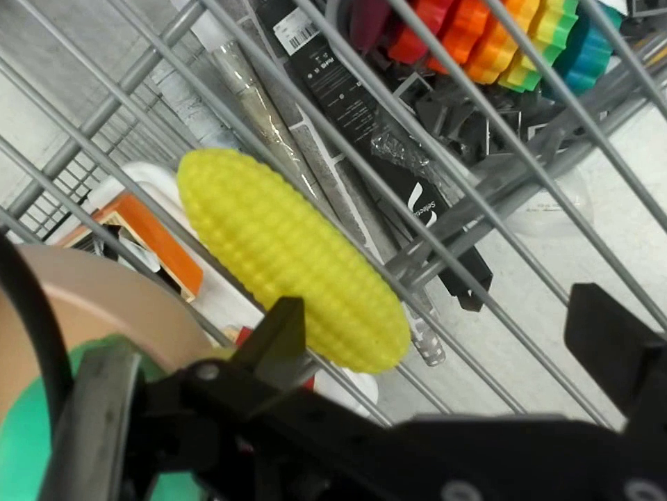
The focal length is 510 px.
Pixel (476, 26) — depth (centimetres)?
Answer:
Maybe 46 cm.
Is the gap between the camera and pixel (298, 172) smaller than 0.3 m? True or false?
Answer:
false
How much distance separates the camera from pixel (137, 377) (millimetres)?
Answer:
Roughly 104 mm from the viewpoint.
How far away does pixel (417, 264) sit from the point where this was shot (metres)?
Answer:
About 0.18 m from the camera.
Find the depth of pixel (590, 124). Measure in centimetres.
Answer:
Somewhere near 15 cm.
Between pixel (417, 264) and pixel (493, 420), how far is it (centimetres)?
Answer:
My estimate is 9 cm.
